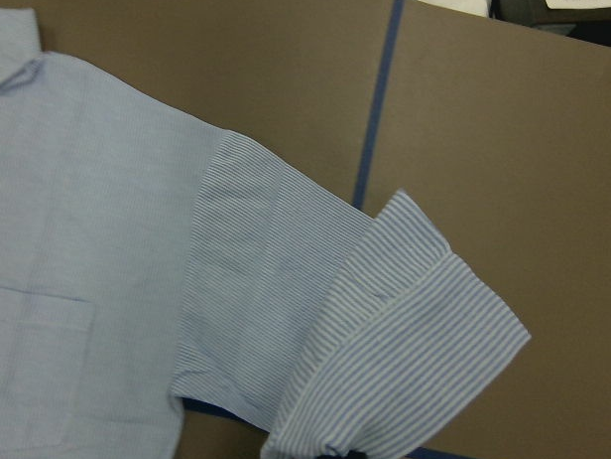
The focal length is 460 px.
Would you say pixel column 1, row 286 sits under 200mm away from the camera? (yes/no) no
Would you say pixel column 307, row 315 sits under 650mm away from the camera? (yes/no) yes
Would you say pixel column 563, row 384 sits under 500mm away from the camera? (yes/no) yes
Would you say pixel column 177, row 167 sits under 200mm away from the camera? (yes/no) no
